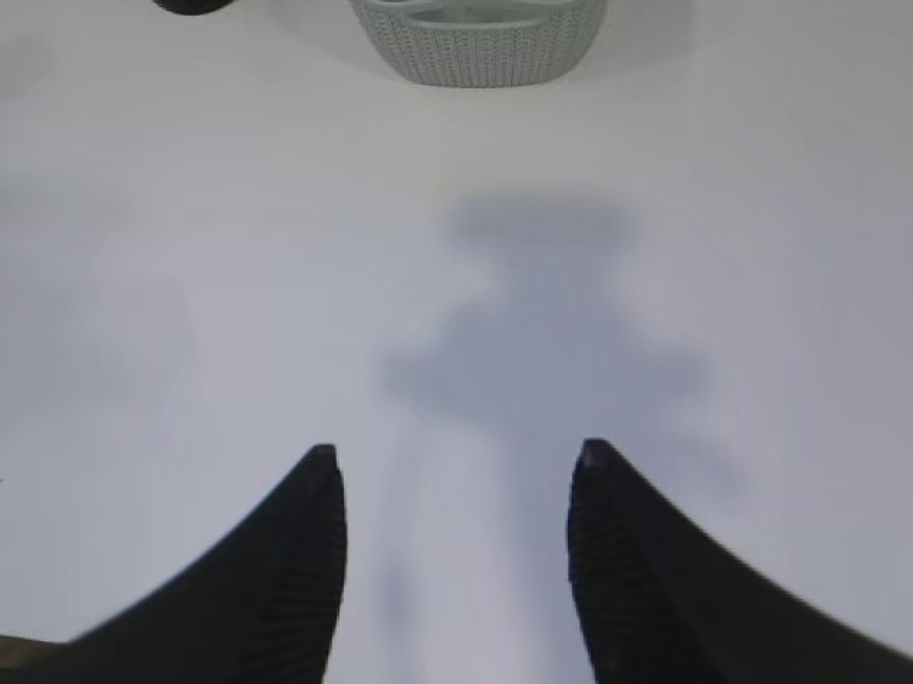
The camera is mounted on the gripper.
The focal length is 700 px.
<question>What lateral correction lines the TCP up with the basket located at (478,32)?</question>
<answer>Right: 0.020 m.</answer>
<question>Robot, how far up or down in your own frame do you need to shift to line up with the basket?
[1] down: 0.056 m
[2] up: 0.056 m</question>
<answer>[2] up: 0.056 m</answer>
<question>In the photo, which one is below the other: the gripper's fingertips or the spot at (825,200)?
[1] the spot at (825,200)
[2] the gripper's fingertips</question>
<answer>[2] the gripper's fingertips</answer>
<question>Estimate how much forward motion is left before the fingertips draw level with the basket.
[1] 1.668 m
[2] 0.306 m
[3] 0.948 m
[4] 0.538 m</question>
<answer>[2] 0.306 m</answer>
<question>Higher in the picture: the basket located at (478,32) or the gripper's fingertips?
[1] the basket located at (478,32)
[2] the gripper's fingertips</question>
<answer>[1] the basket located at (478,32)</answer>
